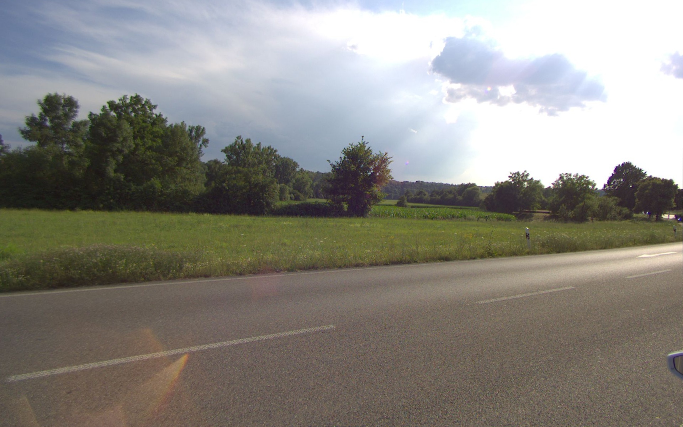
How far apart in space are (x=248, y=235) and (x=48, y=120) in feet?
128

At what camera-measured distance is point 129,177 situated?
3713cm

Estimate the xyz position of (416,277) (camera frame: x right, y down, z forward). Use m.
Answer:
(1.66, 1.33, 7.98)

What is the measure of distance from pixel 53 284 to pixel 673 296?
11.6 meters

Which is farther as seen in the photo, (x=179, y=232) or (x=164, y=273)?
(x=179, y=232)

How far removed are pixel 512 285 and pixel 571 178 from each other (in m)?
81.8

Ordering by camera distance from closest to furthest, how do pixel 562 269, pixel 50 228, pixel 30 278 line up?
1. pixel 30 278
2. pixel 562 269
3. pixel 50 228

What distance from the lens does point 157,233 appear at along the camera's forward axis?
42.1ft

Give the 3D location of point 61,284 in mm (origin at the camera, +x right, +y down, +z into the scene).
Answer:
(-5195, 1202, 6430)

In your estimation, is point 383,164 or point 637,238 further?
point 383,164

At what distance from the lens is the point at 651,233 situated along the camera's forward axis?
23293mm

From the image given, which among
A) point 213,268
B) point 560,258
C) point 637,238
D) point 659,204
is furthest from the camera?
point 659,204

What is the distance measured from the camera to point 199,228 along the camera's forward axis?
620 inches

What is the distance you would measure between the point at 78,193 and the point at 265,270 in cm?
3506

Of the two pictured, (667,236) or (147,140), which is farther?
(147,140)

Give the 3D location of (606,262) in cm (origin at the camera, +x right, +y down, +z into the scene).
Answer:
(841, 144, 1123)

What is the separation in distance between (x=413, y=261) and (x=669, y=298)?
18.4ft

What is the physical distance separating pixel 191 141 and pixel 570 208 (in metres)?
71.2

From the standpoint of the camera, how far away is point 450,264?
10.0m

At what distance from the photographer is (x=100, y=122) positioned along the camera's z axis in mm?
35051

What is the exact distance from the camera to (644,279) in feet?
27.5

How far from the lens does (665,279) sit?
8.54 metres

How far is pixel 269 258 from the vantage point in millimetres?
8833
